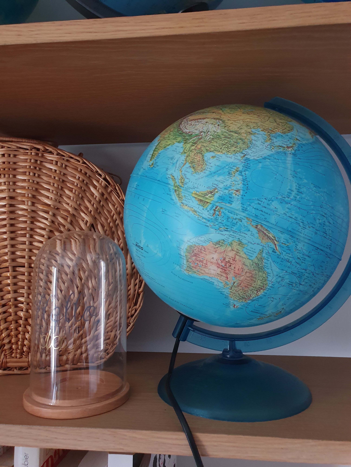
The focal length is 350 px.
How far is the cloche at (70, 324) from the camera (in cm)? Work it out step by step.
Endpoints: (76, 231), (76, 417)
True size ≈ 24.5 cm
Size in pixels = 417 − 231 = 186 px
Distance from the camera = focal length × true size ÷ size in pixels = 350 × 24.5 ÷ 186 = 46.1 cm
